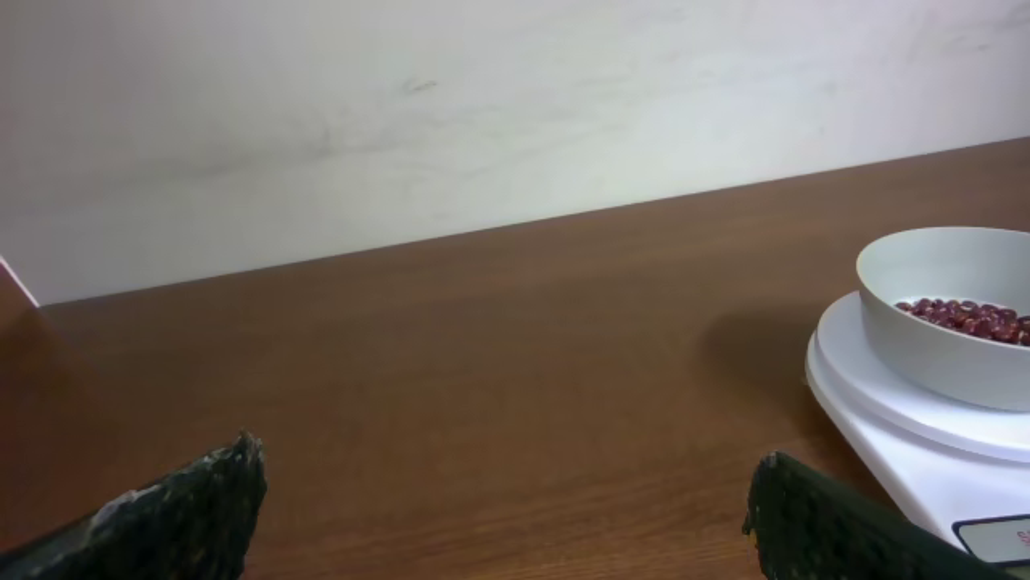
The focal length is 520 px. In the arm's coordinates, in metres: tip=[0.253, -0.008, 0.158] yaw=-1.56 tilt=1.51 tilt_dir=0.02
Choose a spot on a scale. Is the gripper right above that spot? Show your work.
Scale: at (942, 448)
Going straight down, the gripper lands: below the image
Gap right in the image ≈ 0.186 m
Gap up in the image ≈ 0.114 m
Image right, in the arm's axes = (cos(yaw), sin(yaw)) = (cos(-1.56), sin(-1.56)) = (0.011, -1.000)
Image up, in the arm's axes = (-sin(yaw), cos(yaw)) = (1.000, 0.011)
Move = gap right × image right + gap up × image up = 0.186 × (0.011, -1.000) + 0.114 × (1.000, 0.011) = (0.116, -0.185) m
New position = tip + move = (0.253, -0.008) + (0.116, -0.185) = (0.369, -0.193) m
Length of the move = √(0.116² + (-0.185)²) = 0.218 m
Lined up (within 0.02 m)? 0.218 ≥ 0.02, so no
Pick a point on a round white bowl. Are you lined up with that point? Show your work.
Round white bowl: at (935, 263)
Going straight down, the gripper lands: below the image
Gap right in the image ≈ 0.240 m
Gap up in the image ≈ 0.213 m
Image right, in the arm's axes = (cos(yaw), sin(yaw)) = (cos(-1.56), sin(-1.56)) = (0.011, -1.000)
Image up, in the arm's axes = (-sin(yaw), cos(yaw)) = (1.000, 0.011)
Move = gap right × image right + gap up × image up = 0.240 × (0.011, -1.000) + 0.213 × (1.000, 0.011) = (0.216, -0.238) m
New position = tip + move = (0.253, -0.008) + (0.216, -0.238) = (0.469, -0.246) m
Length of the move = √(0.216² + (-0.238)²) = 0.321 m
Lined up (within 0.02 m)? 0.321 ≥ 0.02, so no
